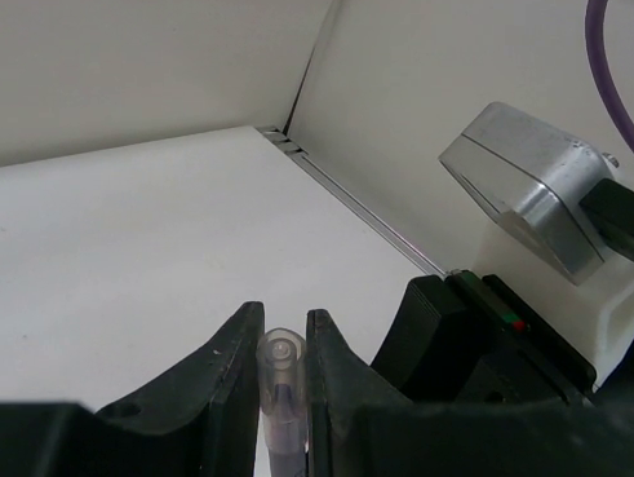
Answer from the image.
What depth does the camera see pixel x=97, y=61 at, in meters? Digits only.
0.559

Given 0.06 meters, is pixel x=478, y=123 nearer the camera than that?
No

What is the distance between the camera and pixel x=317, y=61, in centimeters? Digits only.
85.9

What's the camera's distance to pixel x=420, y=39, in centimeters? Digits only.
74.7

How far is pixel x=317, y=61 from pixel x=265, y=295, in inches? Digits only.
18.6

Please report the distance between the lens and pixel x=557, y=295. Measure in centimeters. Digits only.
14.4

